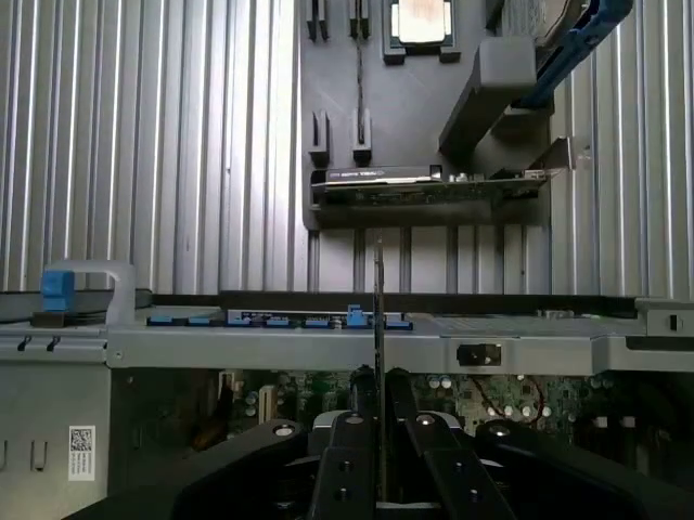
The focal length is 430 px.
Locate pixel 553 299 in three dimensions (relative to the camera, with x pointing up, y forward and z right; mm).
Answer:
(-28, 341, 167)

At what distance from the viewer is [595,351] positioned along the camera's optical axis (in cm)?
19.2

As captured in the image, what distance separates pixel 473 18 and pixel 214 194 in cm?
26.9

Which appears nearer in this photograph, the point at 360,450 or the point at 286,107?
the point at 360,450

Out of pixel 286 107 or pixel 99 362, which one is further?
pixel 286 107

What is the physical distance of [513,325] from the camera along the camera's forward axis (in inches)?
9.45

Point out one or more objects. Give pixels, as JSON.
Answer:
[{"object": "ram", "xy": [378, 314]}]

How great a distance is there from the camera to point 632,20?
0.367 metres

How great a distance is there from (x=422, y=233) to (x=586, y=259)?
0.138 meters

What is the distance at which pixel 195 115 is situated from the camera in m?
0.375

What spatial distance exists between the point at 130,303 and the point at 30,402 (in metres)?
0.063

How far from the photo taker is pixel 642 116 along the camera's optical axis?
36.1cm

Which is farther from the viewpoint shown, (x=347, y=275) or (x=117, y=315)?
(x=347, y=275)

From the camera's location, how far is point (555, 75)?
27.2 centimetres

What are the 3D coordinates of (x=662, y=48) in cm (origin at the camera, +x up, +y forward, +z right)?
(18.7, 36.4, 27.3)

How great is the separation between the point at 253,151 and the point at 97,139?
0.142 m

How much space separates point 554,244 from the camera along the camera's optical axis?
0.357m

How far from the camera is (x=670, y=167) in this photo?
1.171 ft
